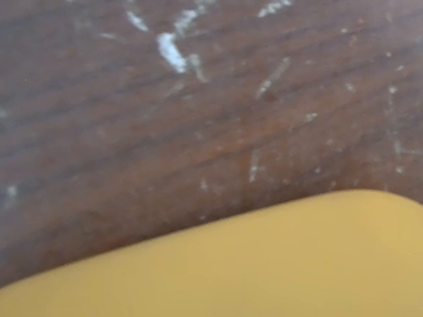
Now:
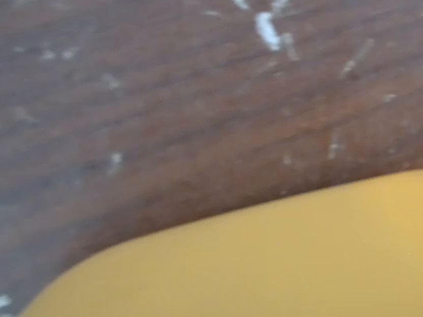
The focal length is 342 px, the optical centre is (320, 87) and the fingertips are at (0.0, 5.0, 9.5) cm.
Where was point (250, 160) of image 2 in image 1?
[162, 186]
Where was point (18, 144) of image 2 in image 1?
out of view
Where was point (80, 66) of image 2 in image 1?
out of view
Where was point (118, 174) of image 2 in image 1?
[15, 207]
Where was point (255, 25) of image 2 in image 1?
[157, 47]
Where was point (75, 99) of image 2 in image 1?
out of view
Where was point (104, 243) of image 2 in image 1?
[5, 280]
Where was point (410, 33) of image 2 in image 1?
[328, 50]
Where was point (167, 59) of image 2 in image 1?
[60, 85]
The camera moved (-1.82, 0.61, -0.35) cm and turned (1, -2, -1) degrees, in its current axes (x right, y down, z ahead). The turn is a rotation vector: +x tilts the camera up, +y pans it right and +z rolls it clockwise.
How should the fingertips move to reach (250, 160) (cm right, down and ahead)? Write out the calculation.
Same point in image 1: (162, 186)
Lens distortion: small
Without the rotation = (162, 186) rotated by (-1, 2, 1) degrees = (174, 188)
Disparity in x = 174 - 250 = -76 px
Pixels from centre = 174 - 320 = -146 px
Depth = (focal length * move right - pixels from centre * move ahead) / disparity = (342 * (-1.82) - (-146) * (-0.35)) / (-76) = (-622.44 - 51.1) / (-76) = -673.54 / (-76) = 8.9 cm
Right of the camera = (x - centre x) * depth / focal length = (250 - 320) * 8.9 / 342 = -1.8 cm
Down from the camera = (y - centre y) * depth / focal length = (160 - 87) * 8.9 / 342 = 1.9 cm
Offset = (right, down, depth) - fingertips = (-1.8, 1.9, 8.9) - (0.0, 5.0, 9.5) = (-1.8, -3.1, -0.6) cm
Would the fingertips close on that exact spot? no
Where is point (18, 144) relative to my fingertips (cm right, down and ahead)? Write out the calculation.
Same point in image 1: out of view, so can't triangulate
Depth ~ 7.8 cm
Right of the camera = (x - centre x) * depth / focal length = (18 - 320) * 7.8 / 342 = -6.9 cm
Down from the camera = (y - centre y) * depth / focal length = (144 - 87) * 7.8 / 342 = 1.3 cm
Offset = (right, down, depth) - fingertips = (-6.9, 1.3, 7.8) - (0.0, 5.0, 9.5) = (-6.9, -3.7, -1.7) cm
Would the fingertips close on that exact spot? no
